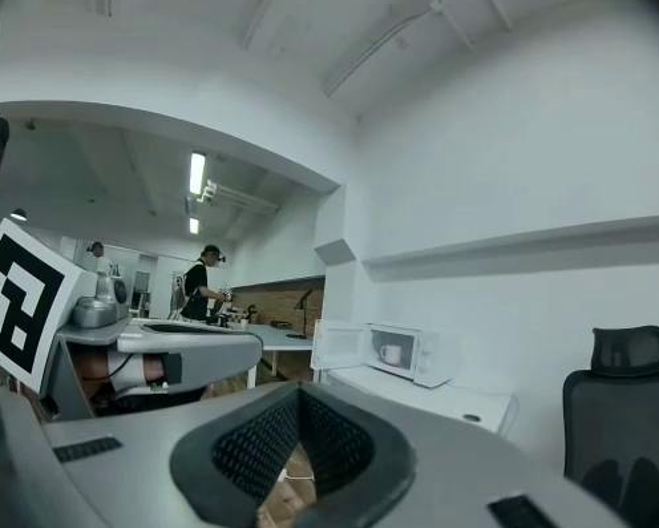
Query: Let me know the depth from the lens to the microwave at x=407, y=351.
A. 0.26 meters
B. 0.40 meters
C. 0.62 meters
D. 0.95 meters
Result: D
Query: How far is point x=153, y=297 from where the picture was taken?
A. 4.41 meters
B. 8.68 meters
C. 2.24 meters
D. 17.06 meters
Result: A
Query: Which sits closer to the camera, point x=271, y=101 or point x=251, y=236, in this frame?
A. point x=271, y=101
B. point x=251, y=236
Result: A
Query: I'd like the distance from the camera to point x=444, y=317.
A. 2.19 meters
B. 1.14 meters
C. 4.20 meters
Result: B
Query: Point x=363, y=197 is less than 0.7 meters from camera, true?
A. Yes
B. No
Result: B
